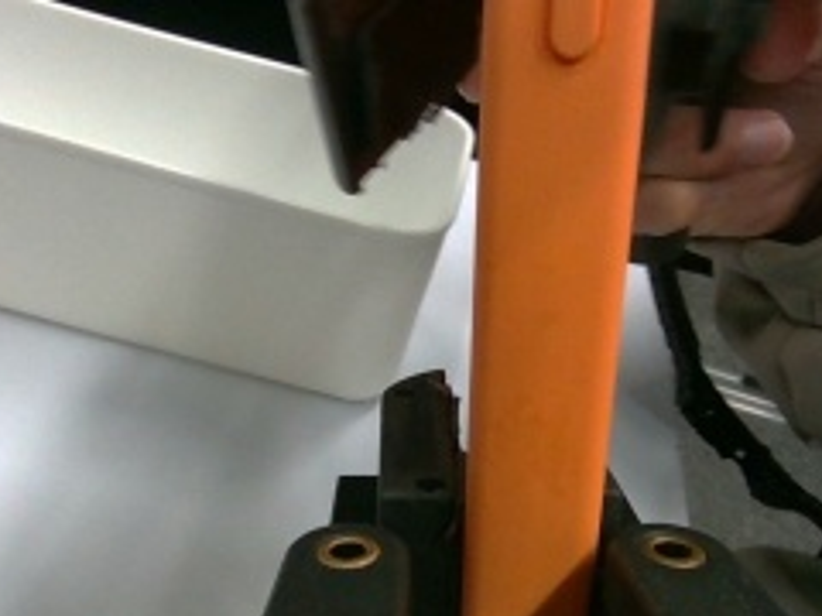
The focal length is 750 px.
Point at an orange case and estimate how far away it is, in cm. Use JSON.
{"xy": [566, 46], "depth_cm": 6.0}
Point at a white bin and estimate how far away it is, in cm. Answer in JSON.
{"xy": [53, 162], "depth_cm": 25.1}
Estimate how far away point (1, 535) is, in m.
0.250
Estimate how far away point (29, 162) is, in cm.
25.3
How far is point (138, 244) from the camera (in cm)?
27.2
